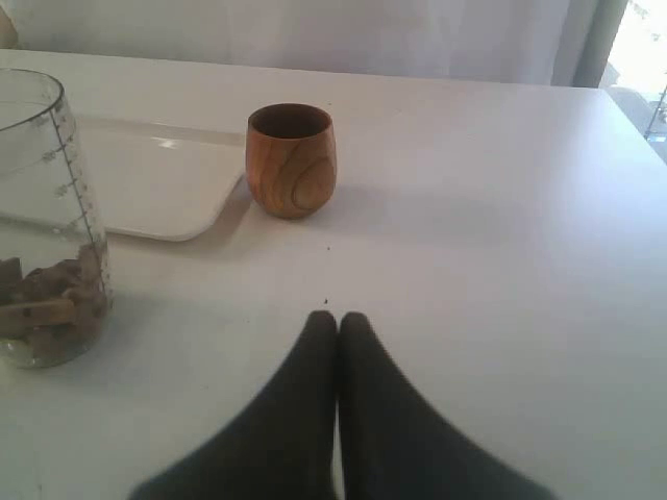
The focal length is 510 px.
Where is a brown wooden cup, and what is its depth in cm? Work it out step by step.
Pixel: (293, 158)
Edges: (291, 103), (291, 219)
Span in pixels = 219 - 103 = 116 px
True span ~ 9.4 cm
Distance from the camera = focal length * true span / span in pixels = 510 * 9.4 / 116 = 41.3 cm
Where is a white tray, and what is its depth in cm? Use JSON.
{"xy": [157, 192], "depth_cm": 45.2}
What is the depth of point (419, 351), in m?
0.314
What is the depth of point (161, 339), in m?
0.319
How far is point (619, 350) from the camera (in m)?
0.318
